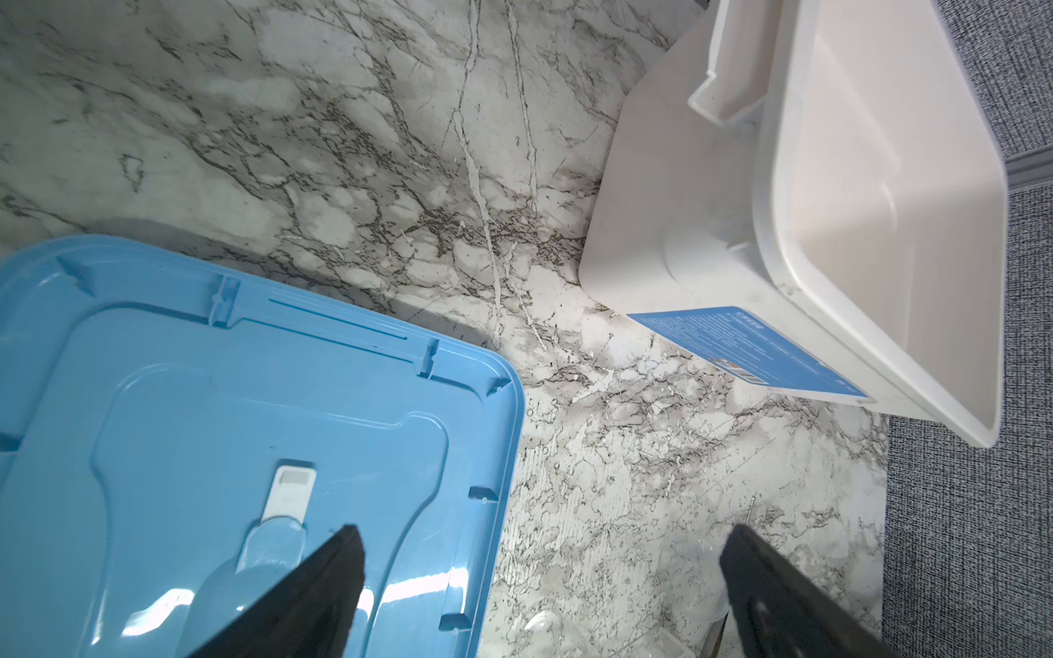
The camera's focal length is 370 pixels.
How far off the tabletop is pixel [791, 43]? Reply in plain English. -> It's 170 mm up.
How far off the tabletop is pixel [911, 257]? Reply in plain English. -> It's 118 mm up.
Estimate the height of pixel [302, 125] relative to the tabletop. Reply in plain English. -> Its height is 0 mm.
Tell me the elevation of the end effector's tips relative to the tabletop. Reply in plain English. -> I'd estimate 162 mm.
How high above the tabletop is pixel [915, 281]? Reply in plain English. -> Its height is 122 mm.
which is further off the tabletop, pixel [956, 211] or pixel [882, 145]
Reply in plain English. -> Pixel [956, 211] is higher.
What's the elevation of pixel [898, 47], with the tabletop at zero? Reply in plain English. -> Its height is 153 mm.
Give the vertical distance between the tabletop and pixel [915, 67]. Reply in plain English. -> It's 155 mm up.
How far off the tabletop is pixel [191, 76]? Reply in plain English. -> It's 0 mm up.
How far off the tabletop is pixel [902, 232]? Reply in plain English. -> It's 110 mm up.
